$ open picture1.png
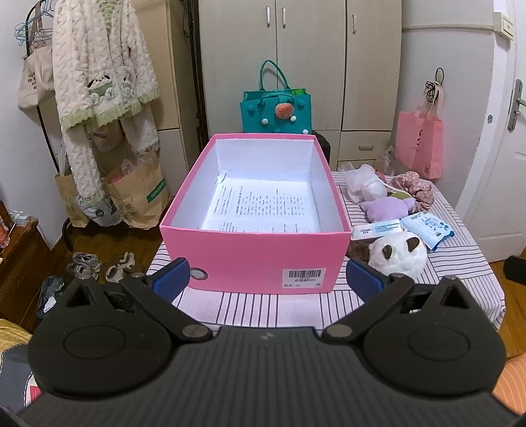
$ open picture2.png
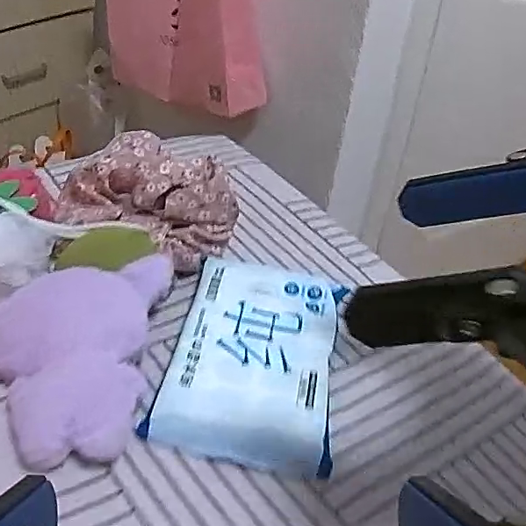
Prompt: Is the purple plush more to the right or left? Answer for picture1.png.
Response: right

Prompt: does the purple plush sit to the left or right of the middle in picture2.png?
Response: left

